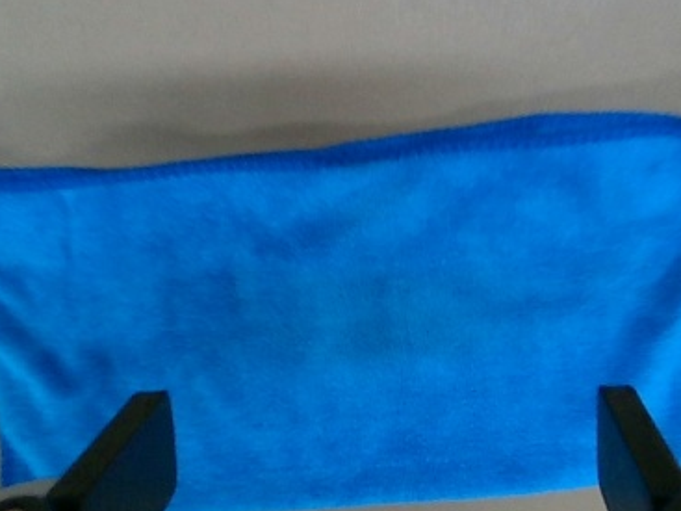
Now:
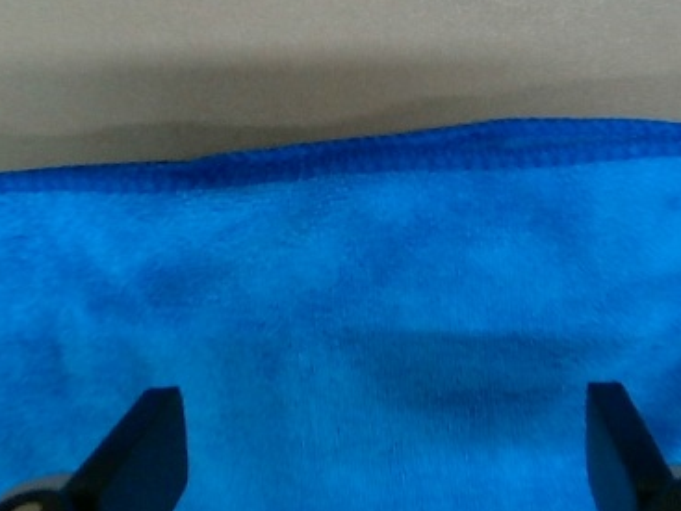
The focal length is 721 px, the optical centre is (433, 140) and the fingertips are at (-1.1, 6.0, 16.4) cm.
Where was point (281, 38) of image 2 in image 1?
[383, 61]
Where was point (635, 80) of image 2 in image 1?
[626, 84]
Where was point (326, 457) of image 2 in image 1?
[418, 351]
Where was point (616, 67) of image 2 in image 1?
[613, 75]
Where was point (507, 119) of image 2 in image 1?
[540, 114]
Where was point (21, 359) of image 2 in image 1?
[208, 288]
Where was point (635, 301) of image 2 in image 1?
[629, 236]
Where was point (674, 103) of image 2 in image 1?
[653, 98]
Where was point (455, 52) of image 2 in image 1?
[502, 66]
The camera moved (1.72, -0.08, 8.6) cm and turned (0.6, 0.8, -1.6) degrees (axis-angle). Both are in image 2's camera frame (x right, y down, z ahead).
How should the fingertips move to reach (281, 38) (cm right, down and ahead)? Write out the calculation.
In image 1: (383, 61)
Lens distortion: small
Without the rotation = (383, 61) rotated by (-0.6, -0.8, 1.6) degrees = (375, 67)
Disparity in x = 375 - 281 = 94 px
Pixels from centre = 375 - 433 = -58 px
Depth = (focal length × move right - pixels from centre × move ahead) / disparity = (721 × 1.72 - (-58) × 8.6) / 94 = (1240.12 - (-498.8)) / 94 = 1738.92 / 94 = 18.5 cm
Right of the camera = (x - centre x) × depth / focal length = (281 - 433) × 18.5 / 721 = -3.9 cm
Down from the camera = (y - centre y) × depth / focal length = (38 - 140) × 18.5 / 721 = -2.6 cm
Offset = (right, down, depth) - fingertips = (-3.9, -2.6, 18.5) - (-1.1, 6.0, 16.4) = (-2.8, -8.6, 2.1) cm
Between the fingers? no
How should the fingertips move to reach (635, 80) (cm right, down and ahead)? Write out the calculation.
In image 1: (626, 84)
Lens distortion: small
Without the rotation = (626, 84) rotated by (-0.6, -0.8, 1.6) degrees = (616, 97)
Disparity in x = 616 - 635 = -19 px
Pixels from centre = 616 - 433 = 183 px
Depth = (focal length × move right - pixels from centre × move ahead) / disparity = (721 × 1.72 - 183 × 8.6) / (-19) = (1240.12 - 1573.8) / (-19) = -333.68 / (-19) = 17.6 cm
Right of the camera = (x - centre x) × depth / focal length = (635 - 433) × 17.6 / 721 = 4.9 cm
Down from the camera = (y - centre y) × depth / focal length = (80 - 140) × 17.6 / 721 = -1.5 cm
Offset = (right, down, depth) - fingertips = (4.9, -1.5, 17.6) - (-1.1, 6.0, 16.4) = (6.0, -7.5, 1.2) cm
Between the fingers? no
